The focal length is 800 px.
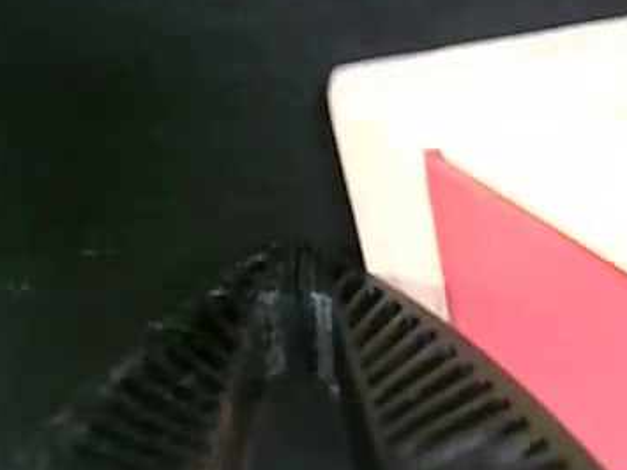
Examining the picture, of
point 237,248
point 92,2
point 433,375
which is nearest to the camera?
point 433,375

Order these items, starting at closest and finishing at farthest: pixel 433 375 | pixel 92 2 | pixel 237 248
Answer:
pixel 433 375 < pixel 92 2 < pixel 237 248

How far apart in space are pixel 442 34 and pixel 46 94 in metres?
0.066

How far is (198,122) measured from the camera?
13.6cm

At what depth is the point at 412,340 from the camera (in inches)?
4.35

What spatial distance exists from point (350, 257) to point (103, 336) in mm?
51

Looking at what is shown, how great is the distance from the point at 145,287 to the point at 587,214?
0.269ft

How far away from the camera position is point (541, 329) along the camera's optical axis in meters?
0.150

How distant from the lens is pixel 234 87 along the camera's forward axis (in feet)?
0.432

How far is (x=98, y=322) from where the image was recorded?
0.522ft

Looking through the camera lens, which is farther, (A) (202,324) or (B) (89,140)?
(B) (89,140)

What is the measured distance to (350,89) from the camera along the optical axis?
0.130m

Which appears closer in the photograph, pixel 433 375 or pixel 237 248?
pixel 433 375

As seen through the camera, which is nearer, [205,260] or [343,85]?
[343,85]

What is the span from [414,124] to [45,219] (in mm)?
69

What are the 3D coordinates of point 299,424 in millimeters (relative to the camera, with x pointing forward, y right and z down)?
(169, -3, 39)

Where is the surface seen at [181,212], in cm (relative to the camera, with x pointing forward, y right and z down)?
(14.6, -2.4, -0.4)

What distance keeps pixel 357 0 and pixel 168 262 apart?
61 millimetres

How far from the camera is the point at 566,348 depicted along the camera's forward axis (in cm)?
15.2

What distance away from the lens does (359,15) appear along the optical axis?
124 millimetres

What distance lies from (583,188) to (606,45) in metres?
0.025

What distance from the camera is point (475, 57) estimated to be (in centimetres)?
12.7

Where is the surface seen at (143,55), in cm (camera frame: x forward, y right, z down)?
(12.9, -2.7, -2.9)
